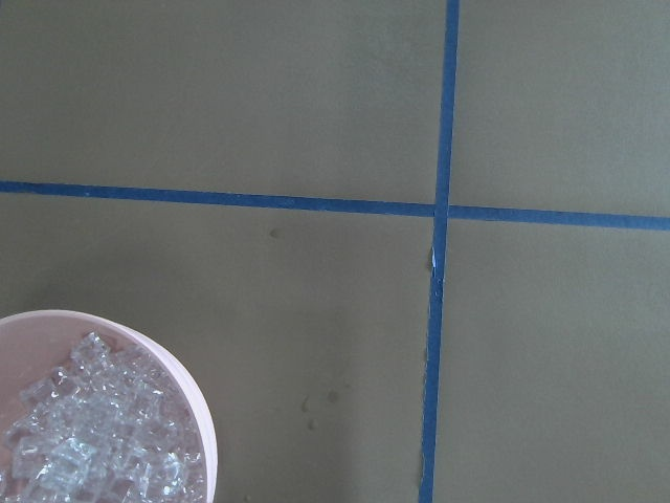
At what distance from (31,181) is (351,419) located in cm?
33.1

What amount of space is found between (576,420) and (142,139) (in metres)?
0.405

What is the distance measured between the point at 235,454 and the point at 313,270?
15.2 centimetres

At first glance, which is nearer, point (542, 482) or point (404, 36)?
point (542, 482)

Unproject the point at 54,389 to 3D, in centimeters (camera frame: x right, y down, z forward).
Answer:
(-20.0, 9.9, 34.3)

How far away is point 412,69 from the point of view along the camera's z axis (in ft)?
1.293

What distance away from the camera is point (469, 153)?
1.256 ft

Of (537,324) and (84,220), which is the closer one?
(537,324)

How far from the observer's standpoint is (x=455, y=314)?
0.370 m

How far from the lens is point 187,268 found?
0.390 metres

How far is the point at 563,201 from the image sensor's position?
0.373m

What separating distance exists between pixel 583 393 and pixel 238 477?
0.266 metres

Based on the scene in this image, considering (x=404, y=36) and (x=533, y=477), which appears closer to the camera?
(x=533, y=477)

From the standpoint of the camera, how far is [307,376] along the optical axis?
0.373 meters

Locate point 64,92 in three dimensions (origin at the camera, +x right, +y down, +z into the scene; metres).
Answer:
(-0.235, -0.136, 0.417)

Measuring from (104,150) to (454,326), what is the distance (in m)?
0.322

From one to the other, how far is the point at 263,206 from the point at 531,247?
21.2 centimetres

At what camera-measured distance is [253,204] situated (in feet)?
1.286

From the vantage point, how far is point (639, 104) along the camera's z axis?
1.235 feet

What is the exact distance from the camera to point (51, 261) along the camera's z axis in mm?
400

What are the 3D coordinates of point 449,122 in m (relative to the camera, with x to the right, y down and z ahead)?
(0.091, -0.102, 0.387)
